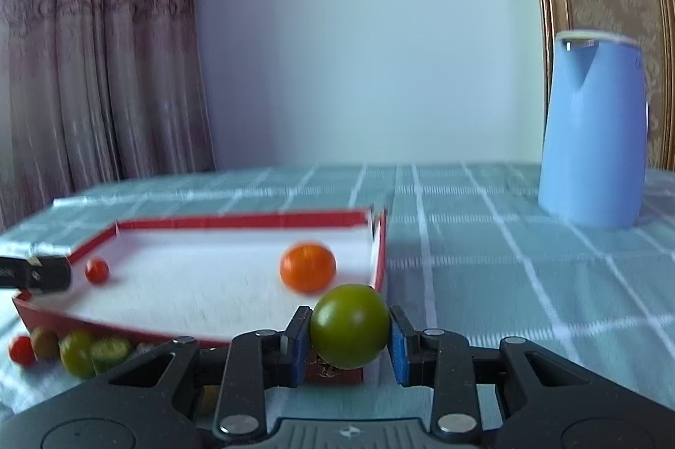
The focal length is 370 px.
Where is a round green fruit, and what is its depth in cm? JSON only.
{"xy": [351, 323], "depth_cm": 12.2}
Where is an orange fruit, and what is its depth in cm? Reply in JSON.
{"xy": [308, 267], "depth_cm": 28.1}
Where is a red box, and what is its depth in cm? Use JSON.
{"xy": [378, 263], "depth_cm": 27.8}
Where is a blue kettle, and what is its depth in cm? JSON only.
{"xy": [594, 130], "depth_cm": 34.8}
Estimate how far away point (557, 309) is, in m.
0.244
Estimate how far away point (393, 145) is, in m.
1.170
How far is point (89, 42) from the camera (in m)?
0.820
